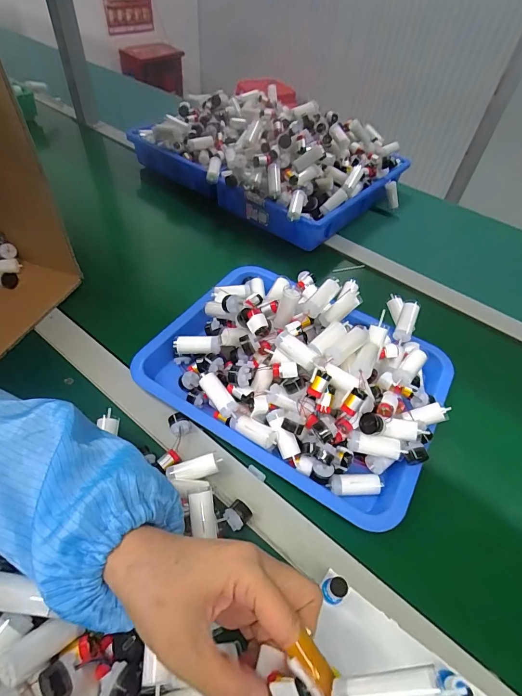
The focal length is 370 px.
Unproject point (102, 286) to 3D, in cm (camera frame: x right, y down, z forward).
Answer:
(-51.8, -20.1, 121.4)

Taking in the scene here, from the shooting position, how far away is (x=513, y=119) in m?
1.690

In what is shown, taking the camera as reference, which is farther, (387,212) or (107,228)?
(107,228)

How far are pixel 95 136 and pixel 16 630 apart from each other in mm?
1057

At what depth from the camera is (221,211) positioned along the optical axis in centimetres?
73.5

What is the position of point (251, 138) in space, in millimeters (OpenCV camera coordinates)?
(-17, -369, 654)

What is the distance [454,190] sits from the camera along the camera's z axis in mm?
1946

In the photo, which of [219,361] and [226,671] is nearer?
[226,671]

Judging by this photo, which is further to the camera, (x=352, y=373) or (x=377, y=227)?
(x=377, y=227)

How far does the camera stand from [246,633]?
242 millimetres

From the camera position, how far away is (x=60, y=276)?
543mm

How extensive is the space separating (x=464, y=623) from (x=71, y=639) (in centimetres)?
31.6

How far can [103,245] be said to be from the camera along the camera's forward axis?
1.105 m

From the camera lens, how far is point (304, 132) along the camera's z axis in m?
0.620

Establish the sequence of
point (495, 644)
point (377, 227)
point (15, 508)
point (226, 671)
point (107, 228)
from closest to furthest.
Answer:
1. point (226, 671)
2. point (15, 508)
3. point (495, 644)
4. point (377, 227)
5. point (107, 228)

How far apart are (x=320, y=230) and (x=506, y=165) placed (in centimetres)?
177.9

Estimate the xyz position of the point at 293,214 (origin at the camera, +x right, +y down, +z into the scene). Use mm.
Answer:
(50, -207, 574)

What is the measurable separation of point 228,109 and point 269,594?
86.4 cm

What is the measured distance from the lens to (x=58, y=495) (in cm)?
23.8

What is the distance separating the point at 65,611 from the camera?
21.8cm

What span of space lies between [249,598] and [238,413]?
0.635ft

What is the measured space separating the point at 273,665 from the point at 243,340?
0.267m

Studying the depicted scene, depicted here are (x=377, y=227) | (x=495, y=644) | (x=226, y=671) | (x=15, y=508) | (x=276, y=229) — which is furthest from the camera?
(x=377, y=227)
